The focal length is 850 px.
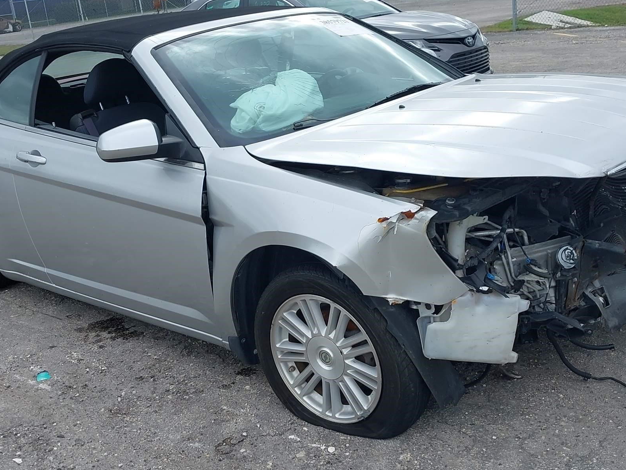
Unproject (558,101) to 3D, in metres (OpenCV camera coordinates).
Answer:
(1.06, -0.58, 3.64)

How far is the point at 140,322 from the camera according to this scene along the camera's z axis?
501cm

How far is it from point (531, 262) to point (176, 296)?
1656 mm

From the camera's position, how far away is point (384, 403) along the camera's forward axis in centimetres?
333

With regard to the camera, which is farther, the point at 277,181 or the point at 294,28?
the point at 294,28

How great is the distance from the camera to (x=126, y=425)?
3832 millimetres

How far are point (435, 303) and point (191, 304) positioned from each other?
1.33 m

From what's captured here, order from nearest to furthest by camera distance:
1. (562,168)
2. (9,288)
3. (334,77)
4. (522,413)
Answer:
(562,168) → (522,413) → (334,77) → (9,288)

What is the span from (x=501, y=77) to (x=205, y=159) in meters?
1.75

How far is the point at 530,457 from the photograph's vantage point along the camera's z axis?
324 cm

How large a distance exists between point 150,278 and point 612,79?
2.45 metres

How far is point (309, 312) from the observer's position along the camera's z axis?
3.44 meters

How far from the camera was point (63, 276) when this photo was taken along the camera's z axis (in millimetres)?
4671

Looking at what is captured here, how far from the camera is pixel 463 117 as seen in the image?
353 cm

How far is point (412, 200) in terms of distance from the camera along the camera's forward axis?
314cm

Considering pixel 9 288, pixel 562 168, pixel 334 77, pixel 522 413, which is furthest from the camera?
pixel 9 288

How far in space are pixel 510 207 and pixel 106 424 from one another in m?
2.04

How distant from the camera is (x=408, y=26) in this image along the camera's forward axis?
10716 mm

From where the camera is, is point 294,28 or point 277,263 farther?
point 294,28

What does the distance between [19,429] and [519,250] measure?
2378 millimetres

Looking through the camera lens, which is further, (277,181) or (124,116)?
(124,116)

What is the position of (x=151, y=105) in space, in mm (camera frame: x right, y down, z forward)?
(-861, -694, 4556)

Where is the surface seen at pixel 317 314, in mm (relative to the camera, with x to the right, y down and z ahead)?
(19, 322, 3417)
